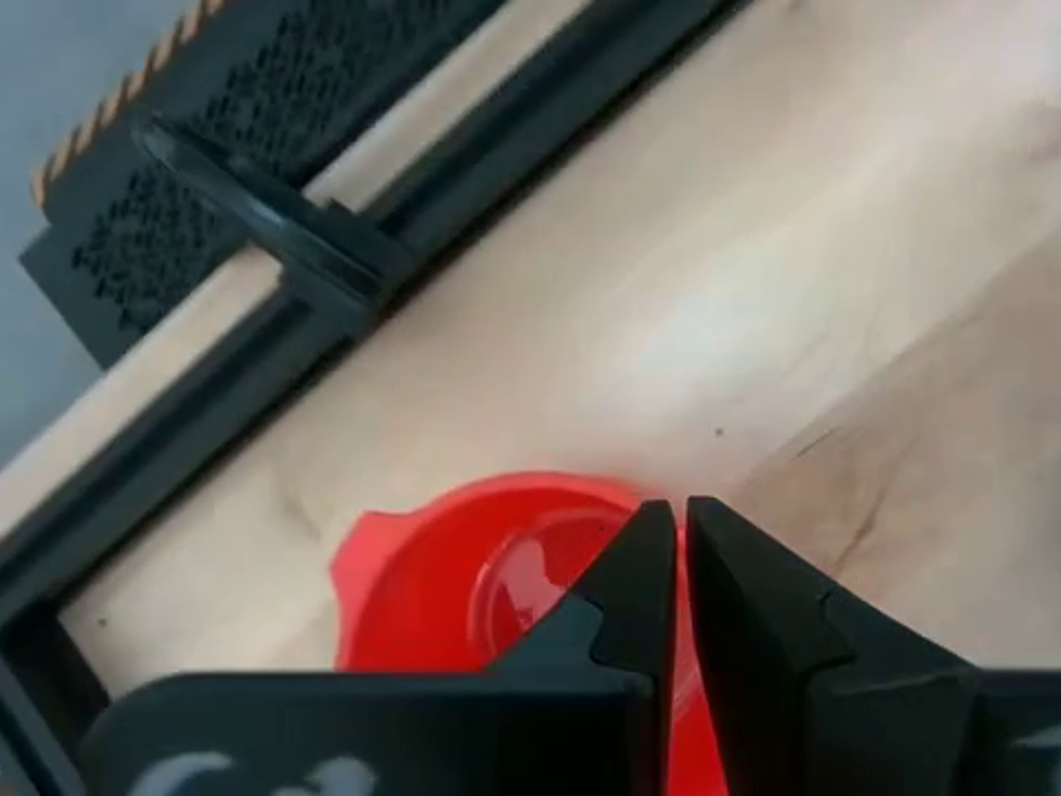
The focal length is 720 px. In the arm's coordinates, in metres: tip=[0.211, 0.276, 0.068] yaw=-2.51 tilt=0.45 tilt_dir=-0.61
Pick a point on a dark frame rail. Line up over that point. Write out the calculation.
Dark frame rail: pixel (317, 233)
Where the gripper would land: (696, 501)
Gap right in the picture ≈ -0.087 m
Gap up in the picture ≈ 0.065 m
Picture right, in the arm's axes = (cos(yaw), sin(yaw)) = (cos(-2.51), sin(-2.51)) = (-0.807, -0.590)
Picture up, in the arm's axes = (-sin(yaw), cos(yaw)) = (0.590, -0.807)
Move = gap right × picture right + gap up × picture up = -0.087 × (-0.807, -0.590) + 0.065 × (0.590, -0.807) = (0.109, -0.001) m
Target = tip + move = (0.211, 0.276) + (0.109, -0.001) = (0.320, 0.275) m
Length of the move = √(0.109² + (-0.001)²) = 0.109 m
Already lined up (within 0.02 m)? 0.109 ≥ 0.02, so no
